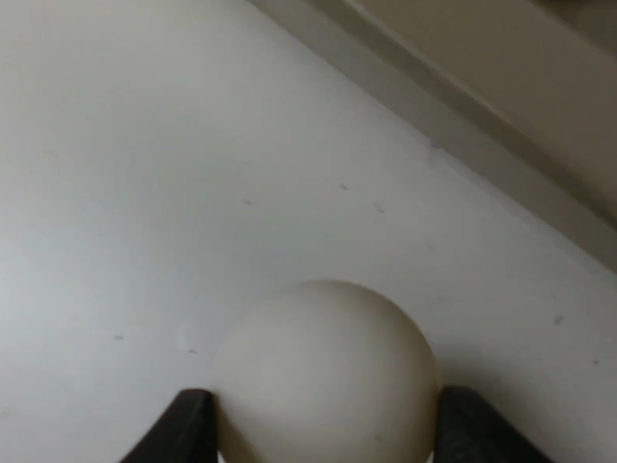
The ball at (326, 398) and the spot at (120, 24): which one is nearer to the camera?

The ball at (326, 398) is closest.

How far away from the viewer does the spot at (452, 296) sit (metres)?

It's 0.168m away.

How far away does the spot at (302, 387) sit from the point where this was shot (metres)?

About 0.110m from the camera.

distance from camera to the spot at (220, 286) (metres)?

About 0.172m from the camera.

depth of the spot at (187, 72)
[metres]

I'd say 0.187m.

